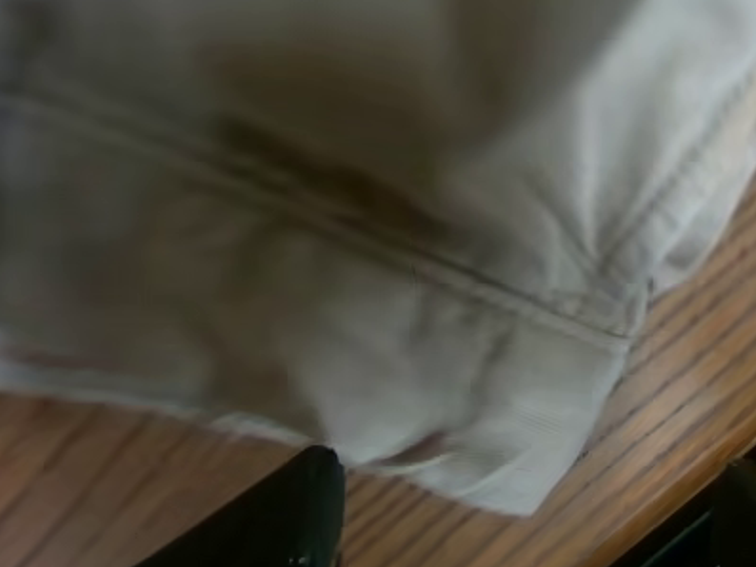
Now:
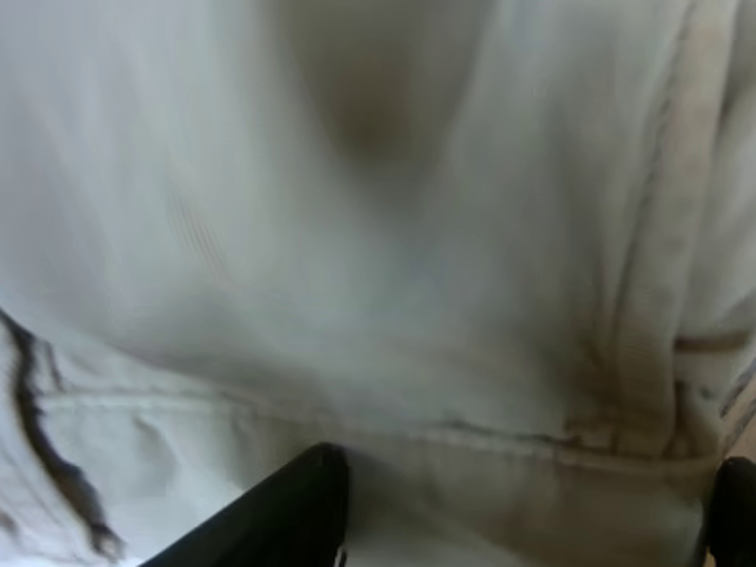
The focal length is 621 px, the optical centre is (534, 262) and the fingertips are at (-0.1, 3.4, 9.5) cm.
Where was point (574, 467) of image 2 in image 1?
[544, 325]
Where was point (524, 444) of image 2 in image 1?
[515, 298]
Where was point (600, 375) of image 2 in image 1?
[596, 261]
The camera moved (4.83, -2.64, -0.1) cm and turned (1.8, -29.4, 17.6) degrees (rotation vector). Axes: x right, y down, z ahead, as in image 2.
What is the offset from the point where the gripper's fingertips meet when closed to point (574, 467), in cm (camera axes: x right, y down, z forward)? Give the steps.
In image 1: (544, 325)
Lens distortion: small
Without the rotation = (544, 325) rotated by (-1.8, 29.4, -17.6) degrees = (919, 295)
Shift in x = 919 − 574 = 345 px
Pixels from centre = 919 − 534 = 385 px
Depth = (focal length × move right − pixels from centre × move ahead) / shift = (621 × 4.83 − 385 × (-0.1)) / 345 = (2999.43 − (-38.5)) / 345 = 3037.93 / 345 = 8.8 cm
Right of the camera = (x − centre x) × depth / focal length = (574 − 534) × 8.8 / 621 = 0.6 cm
Down from the camera = (y − centre y) × depth / focal length = (467 − 262) × 8.8 / 621 = 2.9 cm
Offset = (right, down, depth) − fingertips = (0.6, 2.9, 8.8) − (-0.1, 3.4, 9.5) = (0.7, -0.5, -0.7) cm
Between the fingers? yes
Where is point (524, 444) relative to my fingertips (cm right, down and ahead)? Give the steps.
In image 1: (515, 298)
Lens distortion: small
Without the rotation = (515, 298) rotated by (-1.8, 29.4, -17.6) degrees = (872, 274)
Shift in x = 872 − 524 = 348 px
Pixels from centre = 872 − 534 = 338 px
Depth = (focal length × move right − pixels from centre × move ahead) / shift = (621 × 4.83 − 338 × (-0.1)) / 348 = (2999.43 − (-33.8)) / 348 = 3033.23 / 348 = 8.7 cm
Right of the camera = (x − centre x) × depth / focal length = (524 − 534) × 8.7 / 621 = -0.1 cm
Down from the camera = (y − centre y) × depth / focal length = (444 − 262) × 8.7 / 621 = 2.5 cm
Offset = (right, down, depth) − fingertips = (-0.1, 2.5, 8.7) − (-0.1, 3.4, 9.5) = (0.0, -0.9, -0.8) cm
Between the fingers? maybe
